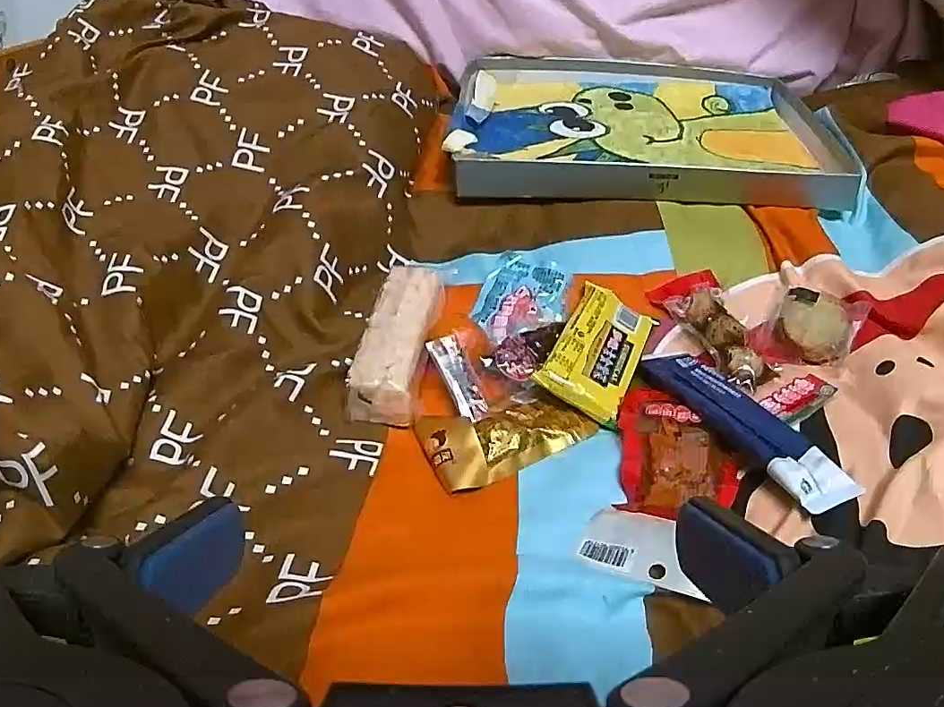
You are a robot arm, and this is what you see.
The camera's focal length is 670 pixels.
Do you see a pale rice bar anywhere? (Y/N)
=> Y.
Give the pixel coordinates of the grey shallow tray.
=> [650, 187]
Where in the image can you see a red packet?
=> [677, 455]
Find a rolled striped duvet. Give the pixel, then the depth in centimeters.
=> Not in this picture.
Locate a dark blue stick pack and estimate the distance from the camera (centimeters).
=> [740, 420], 34.7 cm
